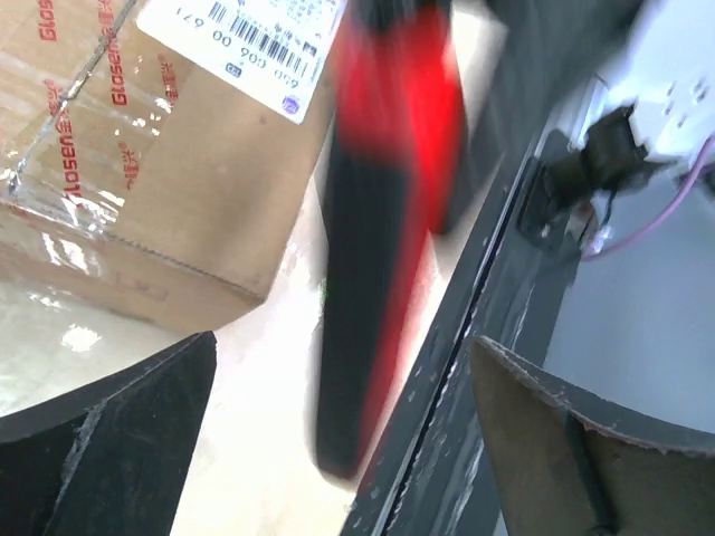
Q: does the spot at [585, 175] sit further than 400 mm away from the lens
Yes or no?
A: Yes.
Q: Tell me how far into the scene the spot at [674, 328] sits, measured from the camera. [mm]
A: About 659 mm.
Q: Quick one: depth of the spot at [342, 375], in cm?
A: About 9.9 cm.
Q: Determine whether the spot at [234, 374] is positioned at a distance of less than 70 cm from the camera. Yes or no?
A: Yes.
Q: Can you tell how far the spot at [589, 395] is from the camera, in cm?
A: About 9.2 cm.
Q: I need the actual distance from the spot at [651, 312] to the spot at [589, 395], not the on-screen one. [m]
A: About 0.668 m.
